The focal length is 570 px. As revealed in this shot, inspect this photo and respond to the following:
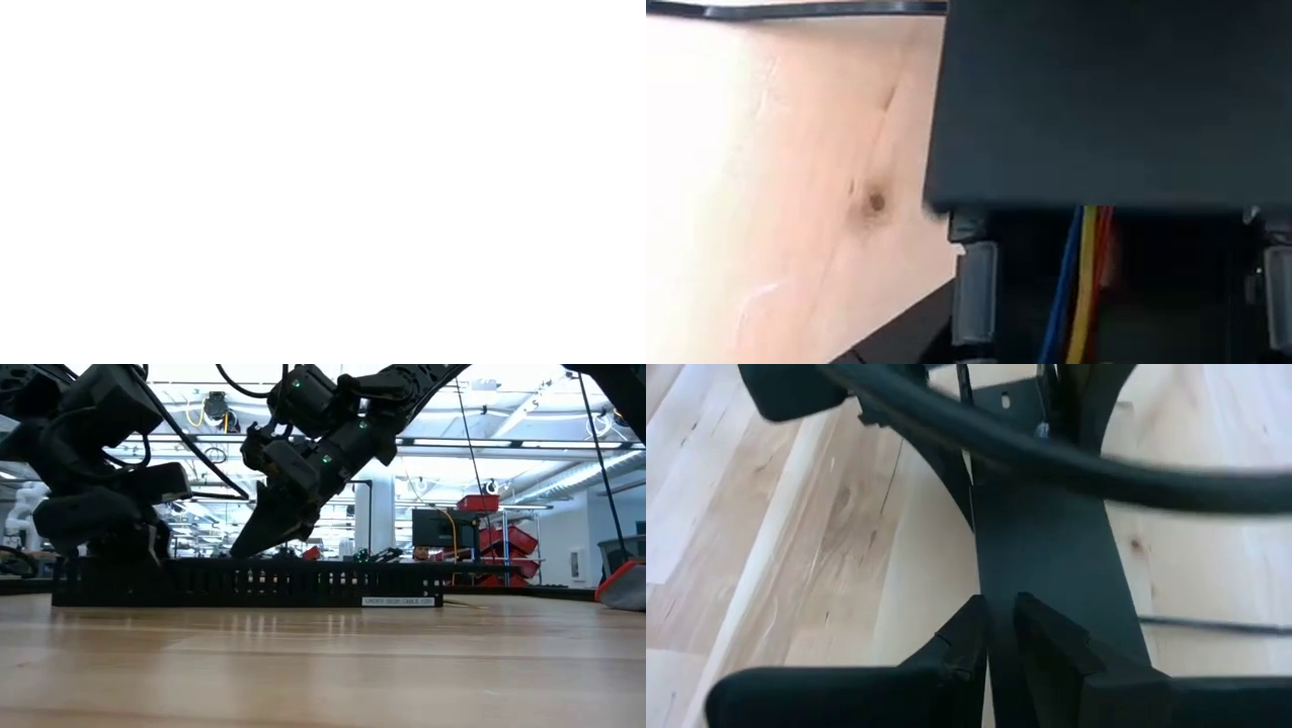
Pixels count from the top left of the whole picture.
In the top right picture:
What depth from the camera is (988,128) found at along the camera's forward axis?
7.9cm

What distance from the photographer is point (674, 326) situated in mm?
145

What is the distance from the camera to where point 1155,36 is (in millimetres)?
79

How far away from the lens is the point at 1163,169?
73mm

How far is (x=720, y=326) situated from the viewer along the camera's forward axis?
0.144m

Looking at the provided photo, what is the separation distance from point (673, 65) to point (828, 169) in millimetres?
47

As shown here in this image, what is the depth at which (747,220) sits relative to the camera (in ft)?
0.431

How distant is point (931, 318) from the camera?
84mm

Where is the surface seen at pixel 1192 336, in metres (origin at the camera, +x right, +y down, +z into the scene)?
(0.035, 0.024, 0.083)

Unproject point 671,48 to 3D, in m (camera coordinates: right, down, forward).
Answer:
(-0.069, -0.031, 0.148)

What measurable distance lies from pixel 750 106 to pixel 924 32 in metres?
0.043

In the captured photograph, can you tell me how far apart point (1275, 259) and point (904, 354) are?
0.164 feet

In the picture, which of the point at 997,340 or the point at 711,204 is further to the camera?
the point at 711,204

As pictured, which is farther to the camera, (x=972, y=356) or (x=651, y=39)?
(x=651, y=39)

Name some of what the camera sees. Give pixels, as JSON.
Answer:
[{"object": "cables", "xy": [1083, 304]}]

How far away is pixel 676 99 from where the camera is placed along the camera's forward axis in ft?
0.471
